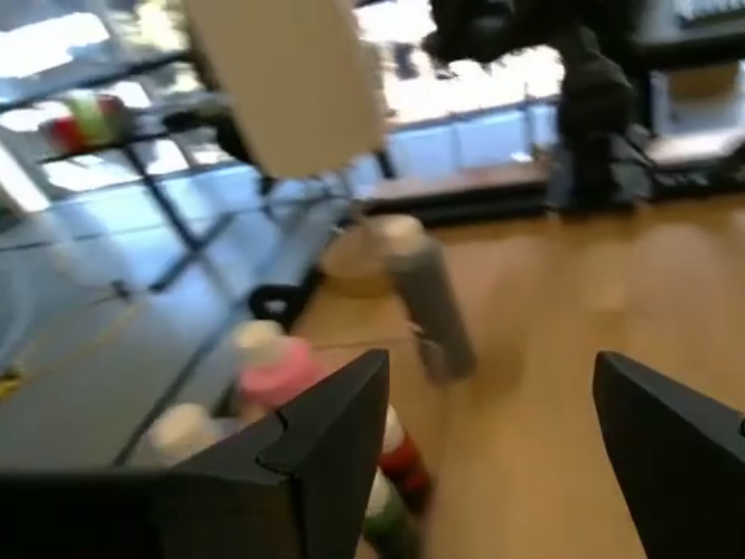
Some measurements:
TCP to the white cap at (185, 432) along tool axis: 13.6 cm
side shift to align with the white cap at (185, 432): left 15.5 cm
tool-frame up/down offset to the white cap at (185, 432): down 11.7 cm
